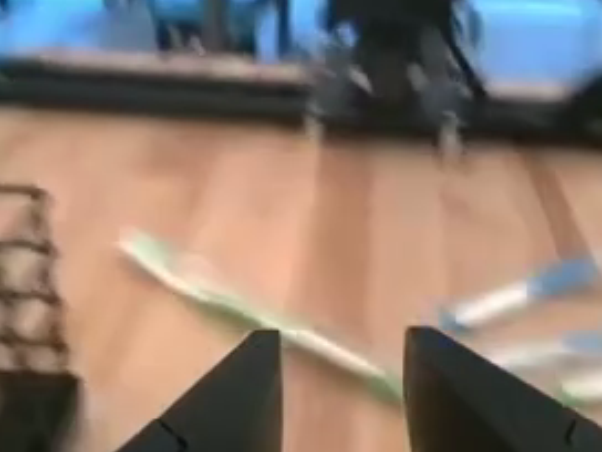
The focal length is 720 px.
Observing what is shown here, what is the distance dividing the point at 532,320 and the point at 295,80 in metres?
0.349

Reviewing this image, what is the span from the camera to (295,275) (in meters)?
0.396

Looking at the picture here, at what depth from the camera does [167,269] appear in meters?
0.392

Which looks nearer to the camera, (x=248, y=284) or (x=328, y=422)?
(x=328, y=422)

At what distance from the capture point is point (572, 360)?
33.5 cm

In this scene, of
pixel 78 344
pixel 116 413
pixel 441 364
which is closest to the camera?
pixel 441 364

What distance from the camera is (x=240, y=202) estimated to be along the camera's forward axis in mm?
470

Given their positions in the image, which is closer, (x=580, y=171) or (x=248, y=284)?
(x=248, y=284)

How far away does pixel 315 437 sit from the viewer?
0.291 meters

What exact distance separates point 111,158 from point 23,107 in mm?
141

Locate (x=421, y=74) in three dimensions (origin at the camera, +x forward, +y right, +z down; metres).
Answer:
(0.571, 0.095, -0.120)

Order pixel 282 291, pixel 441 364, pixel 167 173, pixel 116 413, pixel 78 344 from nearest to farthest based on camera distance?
pixel 441 364, pixel 116 413, pixel 78 344, pixel 282 291, pixel 167 173

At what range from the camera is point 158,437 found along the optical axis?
0.229 ft

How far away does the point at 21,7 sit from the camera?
4098 millimetres

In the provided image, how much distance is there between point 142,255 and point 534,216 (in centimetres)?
25.2

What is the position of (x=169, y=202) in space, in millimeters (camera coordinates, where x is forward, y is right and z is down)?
(466, -86, -15)

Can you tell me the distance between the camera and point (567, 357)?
1.099ft

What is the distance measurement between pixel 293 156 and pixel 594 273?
23.1cm

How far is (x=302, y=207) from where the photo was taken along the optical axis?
0.467m

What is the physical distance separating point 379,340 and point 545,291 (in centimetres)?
10.2

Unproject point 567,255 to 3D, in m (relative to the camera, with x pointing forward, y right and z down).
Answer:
(0.426, 0.157, 0.018)

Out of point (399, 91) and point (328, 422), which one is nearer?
point (328, 422)

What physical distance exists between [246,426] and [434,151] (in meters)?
0.505
